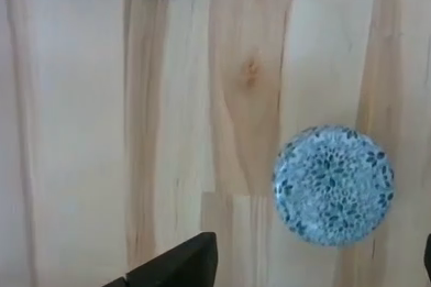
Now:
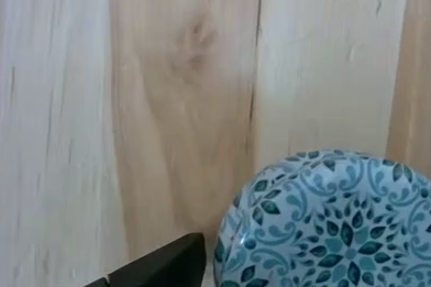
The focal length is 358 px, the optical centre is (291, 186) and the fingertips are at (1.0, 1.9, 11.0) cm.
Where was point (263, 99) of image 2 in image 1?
[284, 99]
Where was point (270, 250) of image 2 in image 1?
[293, 172]
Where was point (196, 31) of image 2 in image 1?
[250, 66]
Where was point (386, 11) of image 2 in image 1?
[355, 48]
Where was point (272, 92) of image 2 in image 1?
[289, 95]
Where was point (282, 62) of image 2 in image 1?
[294, 78]
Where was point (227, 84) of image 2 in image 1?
[265, 92]
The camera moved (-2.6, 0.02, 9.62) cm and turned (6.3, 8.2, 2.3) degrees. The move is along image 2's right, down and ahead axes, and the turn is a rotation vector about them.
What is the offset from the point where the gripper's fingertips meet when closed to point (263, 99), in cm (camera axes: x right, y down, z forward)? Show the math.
Match in image 1: (284, 99)
Lens distortion: small
Without the rotation = (284, 99) rotated by (-6.3, -8.2, -2.3) degrees = (230, 140)
Parallax in y = 140 − 99 = 41 px
Pixels from centre = 140 − 186 = -46 px
Depth = (focal length × move down − pixels from centre × move ahead) ÷ parallax = (358 × 0.02 − (-46) × 9.62) ÷ 41 = (7.16 − (-442.52)) ÷ 41 = 449.68 ÷ 41 = 11.0 cm
Right of the camera = (x − centre x) × depth ÷ focal length = (263 − 291) × 11.0 ÷ 358 = -0.9 cm
Down from the camera = (y − centre y) × depth ÷ focal length = (99 − 186) × 11.0 ÷ 358 = -2.7 cm
From the fingertips = (right, down, depth) − fingertips = (-0.9, -2.7, 11.0) − (1.0, 1.9, 11.0) = (-1.9, -4.6, 0.0) cm
Between the fingers? no
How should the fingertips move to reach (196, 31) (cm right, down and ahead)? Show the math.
Match in image 1: (250, 66)
Lens distortion: small
Without the rotation = (250, 66) rotated by (-6.3, -8.2, -2.3) degrees = (195, 109)
Parallax in y = 109 − 31 = 78 px
Pixels from centre = 109 − 186 = -77 px
Depth = (focal length × move down − pixels from centre × move ahead) ÷ parallax = (358 × 0.02 − (-77) × 9.62) ÷ 78 = (7.16 − (-740.74)) ÷ 78 = 747.9 ÷ 78 = 9.6 cm
Right of the camera = (x − centre x) × depth ÷ focal length = (196 − 291) × 9.6 ÷ 358 = -2.5 cm
Down from the camera = (y − centre y) × depth ÷ focal length = (31 − 186) × 9.6 ÷ 358 = -4.2 cm
From the fingertips = (right, down, depth) − fingertips = (-2.5, -4.2, 9.6) − (1.0, 1.9, 11.0) = (-3.5, -6.1, -1.4) cm
Between the fingers? no
